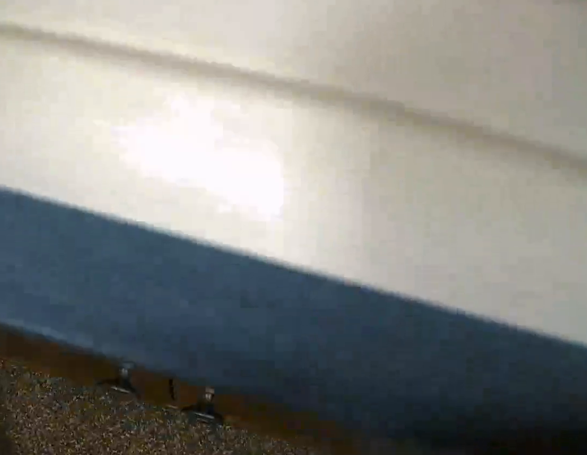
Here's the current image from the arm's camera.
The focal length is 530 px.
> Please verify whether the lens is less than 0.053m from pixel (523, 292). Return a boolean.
False
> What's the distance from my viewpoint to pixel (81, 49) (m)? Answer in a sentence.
Pixel (81, 49) sits 0.067m from the camera.
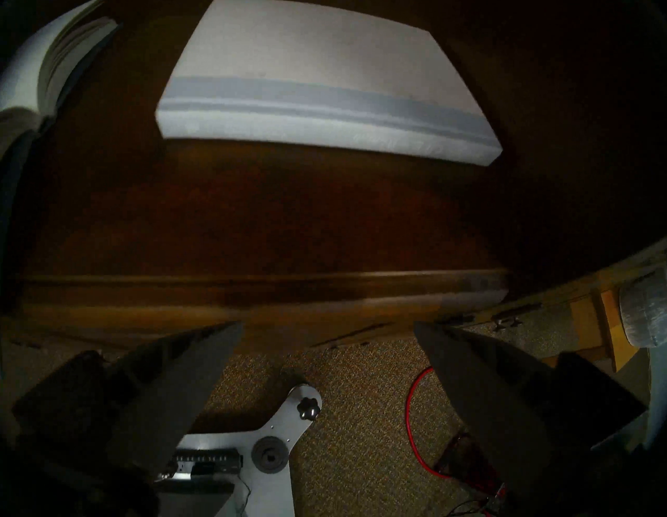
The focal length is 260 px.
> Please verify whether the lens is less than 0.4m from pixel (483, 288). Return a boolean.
True
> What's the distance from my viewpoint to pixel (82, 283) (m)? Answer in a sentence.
Pixel (82, 283) sits 0.104m from the camera.
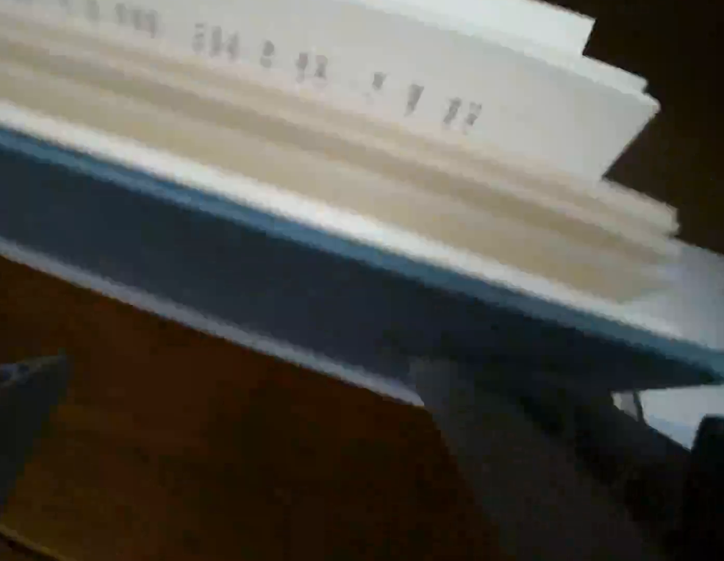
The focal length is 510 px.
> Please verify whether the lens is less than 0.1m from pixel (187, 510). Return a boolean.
False
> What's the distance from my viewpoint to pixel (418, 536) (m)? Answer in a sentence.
Pixel (418, 536) sits 0.203m from the camera.
